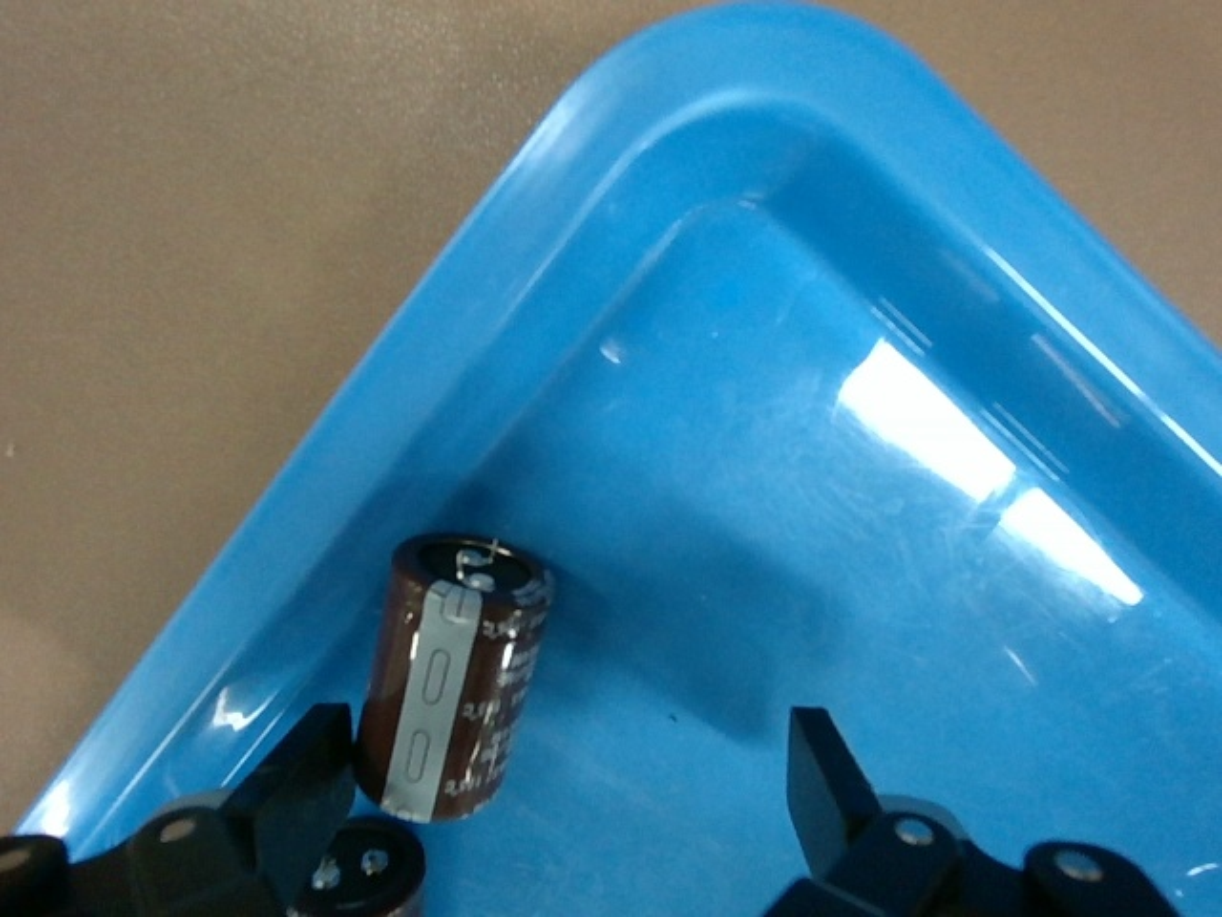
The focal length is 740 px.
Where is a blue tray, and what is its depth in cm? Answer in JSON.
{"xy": [850, 438], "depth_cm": 14.1}
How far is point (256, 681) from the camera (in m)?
0.139
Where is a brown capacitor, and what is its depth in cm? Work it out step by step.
Location: (468, 600)
Opposite edges: (423, 820), (479, 539)
Size in pixels = √((479 - 423)² + (820 - 539)²) = 287 px
True size ≈ 5.1 cm
Depth = focal length · true size / size in pixels = 740 · 5.1 / 287 = 13.1 cm
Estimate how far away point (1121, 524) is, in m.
0.139
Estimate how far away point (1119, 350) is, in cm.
10.7
